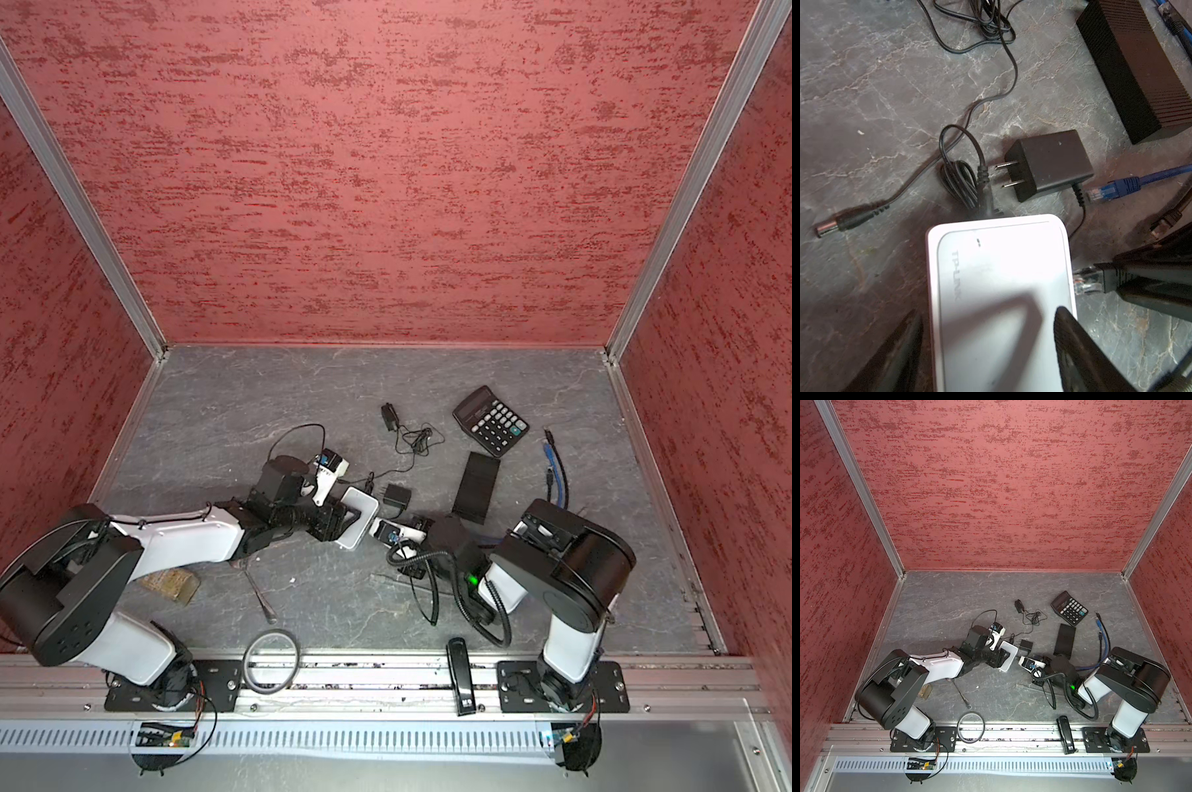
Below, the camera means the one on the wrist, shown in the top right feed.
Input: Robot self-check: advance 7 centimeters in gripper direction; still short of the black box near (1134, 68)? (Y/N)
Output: Y
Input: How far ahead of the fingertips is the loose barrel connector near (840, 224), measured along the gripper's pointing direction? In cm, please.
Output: The loose barrel connector near (840, 224): 3.6 centimeters.
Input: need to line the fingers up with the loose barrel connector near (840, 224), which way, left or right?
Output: Hmm, left.
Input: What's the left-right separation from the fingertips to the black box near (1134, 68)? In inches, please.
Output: That's 5.4 inches to the right.
